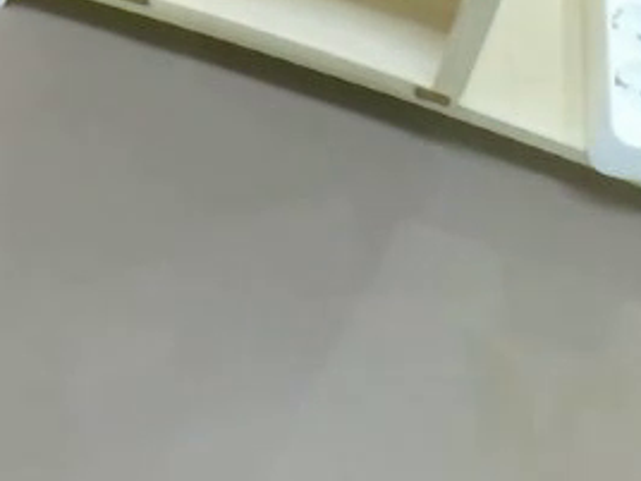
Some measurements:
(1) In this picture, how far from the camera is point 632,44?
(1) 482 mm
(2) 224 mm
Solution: 1
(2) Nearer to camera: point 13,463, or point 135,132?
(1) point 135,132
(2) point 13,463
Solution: 2
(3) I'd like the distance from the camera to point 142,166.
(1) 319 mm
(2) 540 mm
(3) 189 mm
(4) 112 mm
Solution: 2
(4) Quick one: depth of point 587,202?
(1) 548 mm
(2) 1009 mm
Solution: 1
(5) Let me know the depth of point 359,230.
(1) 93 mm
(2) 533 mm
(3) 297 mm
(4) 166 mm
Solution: 2
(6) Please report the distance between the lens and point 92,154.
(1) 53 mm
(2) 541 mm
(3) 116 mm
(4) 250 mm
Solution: 2
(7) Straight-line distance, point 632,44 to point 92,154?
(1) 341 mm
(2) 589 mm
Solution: 1
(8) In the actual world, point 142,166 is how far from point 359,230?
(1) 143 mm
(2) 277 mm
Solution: 1
